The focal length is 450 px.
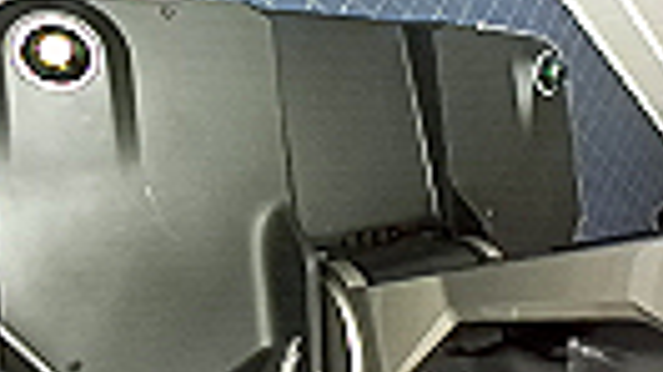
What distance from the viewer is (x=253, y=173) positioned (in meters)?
0.404

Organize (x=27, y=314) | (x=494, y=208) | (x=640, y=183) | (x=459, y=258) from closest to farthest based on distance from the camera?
1. (x=27, y=314)
2. (x=459, y=258)
3. (x=494, y=208)
4. (x=640, y=183)

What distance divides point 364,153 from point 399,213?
0.256 feet

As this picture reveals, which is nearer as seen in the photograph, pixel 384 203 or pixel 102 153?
pixel 102 153

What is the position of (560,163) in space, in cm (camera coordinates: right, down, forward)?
(30.1, -3.0, 57.3)

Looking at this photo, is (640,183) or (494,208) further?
(640,183)

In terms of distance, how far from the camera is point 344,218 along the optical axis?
468 millimetres

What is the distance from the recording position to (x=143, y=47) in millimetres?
374

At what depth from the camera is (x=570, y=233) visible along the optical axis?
57.0 centimetres

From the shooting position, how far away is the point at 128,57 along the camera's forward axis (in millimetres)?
368

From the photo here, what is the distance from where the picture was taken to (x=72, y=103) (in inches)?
13.70

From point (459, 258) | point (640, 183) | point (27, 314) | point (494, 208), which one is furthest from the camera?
point (640, 183)

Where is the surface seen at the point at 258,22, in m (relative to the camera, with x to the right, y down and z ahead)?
(-0.067, -0.151, 0.418)

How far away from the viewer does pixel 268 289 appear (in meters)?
0.395

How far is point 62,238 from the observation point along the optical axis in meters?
0.338

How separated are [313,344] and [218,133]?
0.197 metres

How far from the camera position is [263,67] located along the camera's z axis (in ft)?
1.367

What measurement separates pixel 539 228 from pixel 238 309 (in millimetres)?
380

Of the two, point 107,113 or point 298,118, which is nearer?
point 107,113

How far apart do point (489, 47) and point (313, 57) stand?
21.7 cm

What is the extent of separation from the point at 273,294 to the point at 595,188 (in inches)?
39.38

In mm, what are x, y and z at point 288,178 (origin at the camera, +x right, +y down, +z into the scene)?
(-39, -7, 418)

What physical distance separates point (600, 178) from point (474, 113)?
77.4cm
